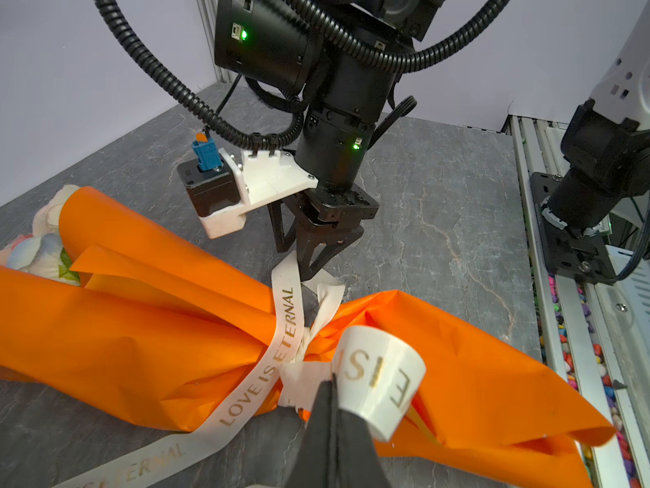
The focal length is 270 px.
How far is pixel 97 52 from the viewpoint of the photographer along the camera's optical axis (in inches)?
19.01

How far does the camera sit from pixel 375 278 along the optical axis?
319 millimetres

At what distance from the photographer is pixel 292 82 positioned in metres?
0.177

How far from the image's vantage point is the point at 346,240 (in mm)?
256

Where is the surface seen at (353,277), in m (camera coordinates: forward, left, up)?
(0.319, -0.034, -0.036)

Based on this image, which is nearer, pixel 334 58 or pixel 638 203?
pixel 334 58

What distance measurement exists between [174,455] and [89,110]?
0.551m

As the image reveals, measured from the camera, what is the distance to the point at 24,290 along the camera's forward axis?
17.9cm

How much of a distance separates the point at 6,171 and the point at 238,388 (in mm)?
504

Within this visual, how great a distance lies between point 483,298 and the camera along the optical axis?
301mm

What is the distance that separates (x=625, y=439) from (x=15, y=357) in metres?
0.446

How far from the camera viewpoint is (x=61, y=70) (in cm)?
44.5

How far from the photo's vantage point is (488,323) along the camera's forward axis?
28.2cm

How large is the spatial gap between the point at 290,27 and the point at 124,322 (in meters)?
0.201

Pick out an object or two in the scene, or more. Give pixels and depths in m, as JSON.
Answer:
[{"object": "cream printed ribbon", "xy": [287, 321], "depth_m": 0.202}]

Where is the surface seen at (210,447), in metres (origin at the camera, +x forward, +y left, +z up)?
(0.216, 0.088, -0.146)

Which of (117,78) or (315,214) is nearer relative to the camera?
(315,214)

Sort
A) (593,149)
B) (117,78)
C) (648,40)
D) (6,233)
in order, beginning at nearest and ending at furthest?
(648,40)
(593,149)
(6,233)
(117,78)
